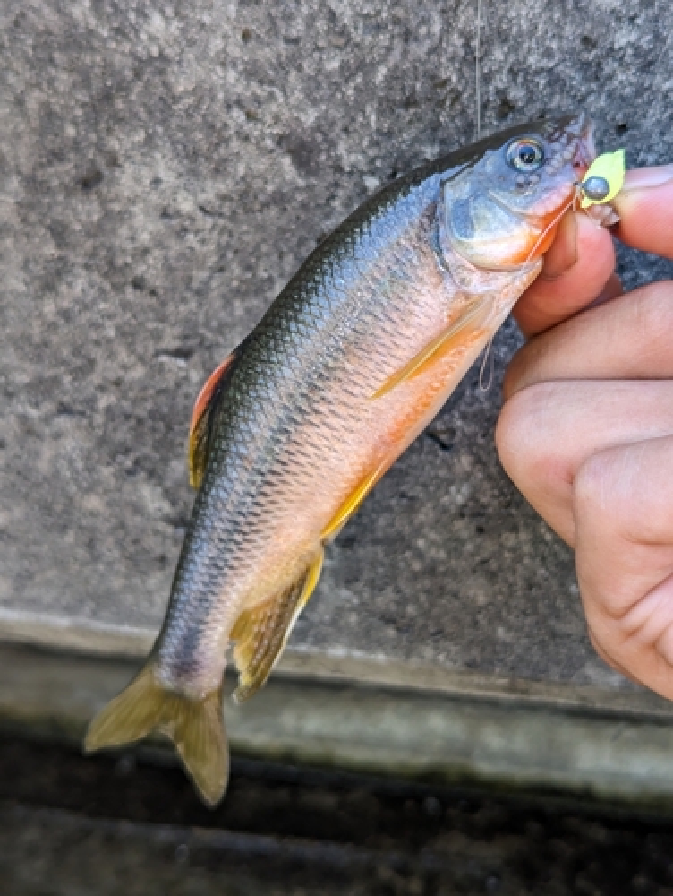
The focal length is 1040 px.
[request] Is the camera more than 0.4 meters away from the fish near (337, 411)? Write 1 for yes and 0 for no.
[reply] 0
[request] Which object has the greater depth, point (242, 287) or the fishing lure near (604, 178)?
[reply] point (242, 287)
